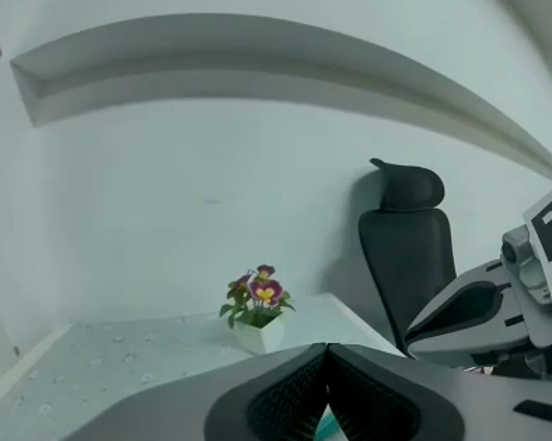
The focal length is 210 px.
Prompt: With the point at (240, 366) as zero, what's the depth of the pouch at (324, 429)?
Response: 9.0 cm more distance.

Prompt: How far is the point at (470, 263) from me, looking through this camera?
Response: Maybe 78.3 cm.

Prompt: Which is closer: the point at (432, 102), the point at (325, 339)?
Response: It's the point at (325, 339).

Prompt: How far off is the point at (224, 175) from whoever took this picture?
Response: Approximately 57.8 cm.

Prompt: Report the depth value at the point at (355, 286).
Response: Looks like 66.0 cm.

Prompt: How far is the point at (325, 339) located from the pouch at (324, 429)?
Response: About 20.1 cm.

